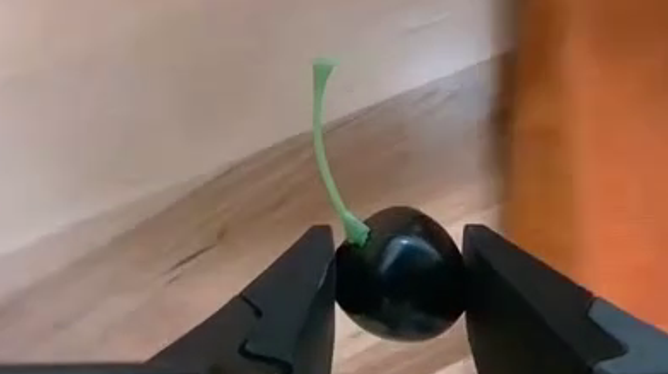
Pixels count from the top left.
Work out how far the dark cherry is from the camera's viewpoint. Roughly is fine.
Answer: 10 cm
